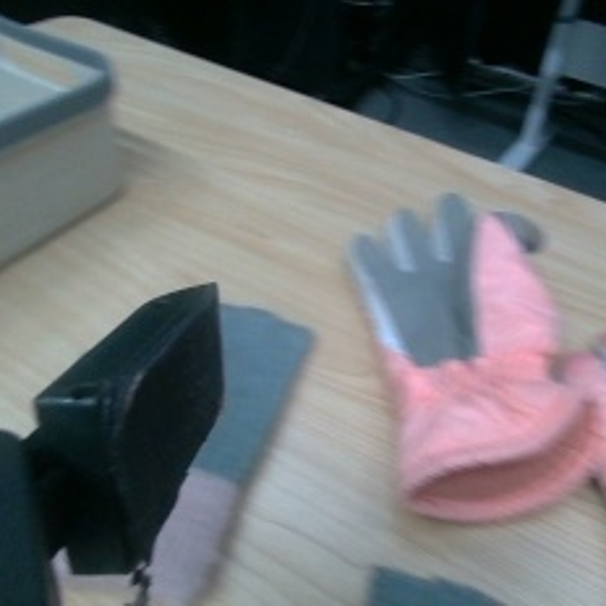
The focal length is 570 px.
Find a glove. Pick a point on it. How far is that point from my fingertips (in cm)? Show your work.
Where the fingertips would meet: at (427, 325), depth ≈ 11.2 cm
Glove: at (458, 304), depth ≈ 30.6 cm
Forward = object depth - fingertip depth = 30.6 - 11.2 = 19.4 cm
Right of the fingertips ≈ 3.2 cm
Down from the fingertips ≈ 0.0 cm
Total distance = √(forward² + right² + down²) = √(19.4² + 3.2² + 0.0²) = 19.7 cm
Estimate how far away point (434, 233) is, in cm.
37.0
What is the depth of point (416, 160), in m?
0.474
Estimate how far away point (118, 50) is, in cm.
56.9
